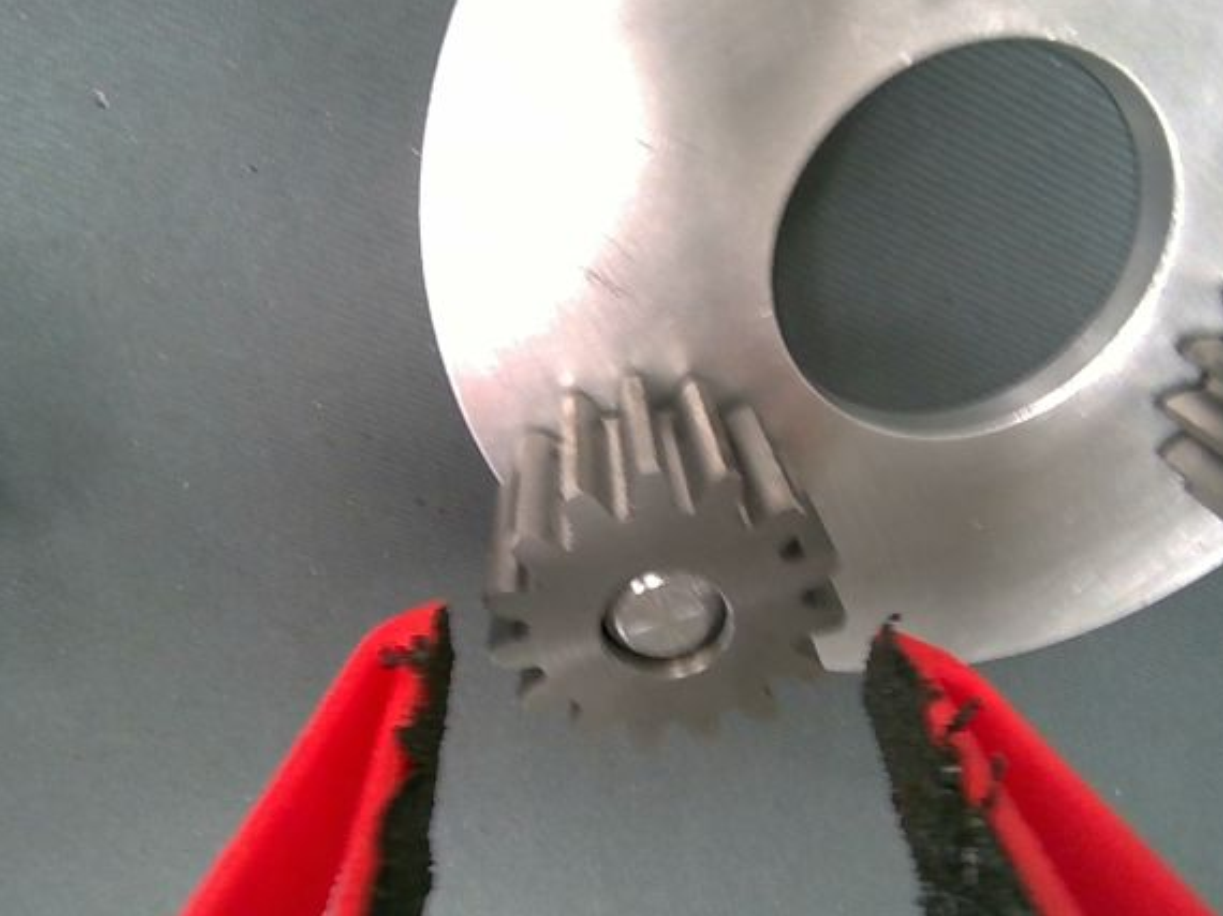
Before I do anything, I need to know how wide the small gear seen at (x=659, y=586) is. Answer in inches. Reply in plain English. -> Around 1.5in, I'd say.
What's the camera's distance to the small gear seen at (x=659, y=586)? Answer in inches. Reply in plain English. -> 3.7in.
